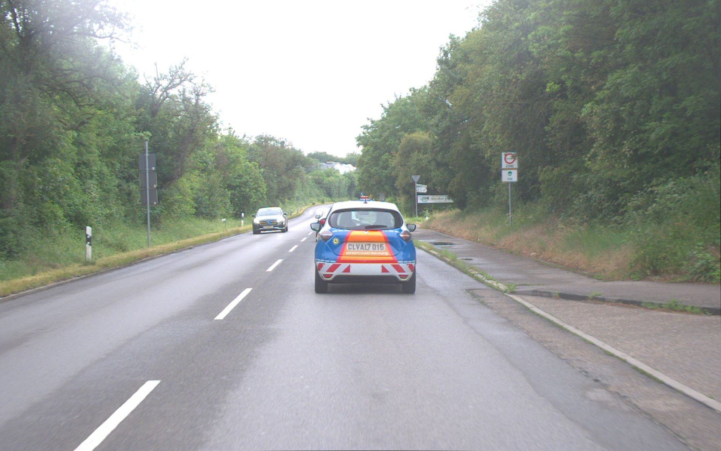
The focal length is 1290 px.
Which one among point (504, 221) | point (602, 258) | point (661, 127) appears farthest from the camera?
point (504, 221)

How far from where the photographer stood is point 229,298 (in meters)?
20.5

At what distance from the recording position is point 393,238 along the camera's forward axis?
2048 cm

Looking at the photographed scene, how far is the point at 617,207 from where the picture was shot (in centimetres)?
3037

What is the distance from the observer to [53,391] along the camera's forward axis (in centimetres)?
1085

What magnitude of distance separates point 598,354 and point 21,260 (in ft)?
73.9

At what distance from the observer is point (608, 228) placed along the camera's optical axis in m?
29.9

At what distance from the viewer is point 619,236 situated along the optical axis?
27180 millimetres

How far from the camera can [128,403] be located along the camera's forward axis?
9959 millimetres

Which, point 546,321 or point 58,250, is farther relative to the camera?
point 58,250

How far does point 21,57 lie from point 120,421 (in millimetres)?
27155

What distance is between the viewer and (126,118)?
5768 centimetres

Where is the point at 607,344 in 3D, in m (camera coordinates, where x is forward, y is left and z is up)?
(14.19, -2.75, -1.35)

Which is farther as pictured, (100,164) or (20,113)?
(100,164)

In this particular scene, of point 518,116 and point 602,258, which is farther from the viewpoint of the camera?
point 518,116

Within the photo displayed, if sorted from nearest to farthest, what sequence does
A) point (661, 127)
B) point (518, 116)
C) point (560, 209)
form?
point (661, 127) < point (518, 116) < point (560, 209)

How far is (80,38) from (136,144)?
81.0 ft

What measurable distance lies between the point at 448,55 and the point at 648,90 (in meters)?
37.1

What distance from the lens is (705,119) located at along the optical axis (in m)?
26.2

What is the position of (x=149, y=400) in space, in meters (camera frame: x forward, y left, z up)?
(10.03, 1.63, -1.39)

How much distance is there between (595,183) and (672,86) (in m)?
7.77

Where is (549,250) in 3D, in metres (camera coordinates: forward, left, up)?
(33.19, -4.94, -0.74)

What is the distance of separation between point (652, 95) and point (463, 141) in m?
34.5
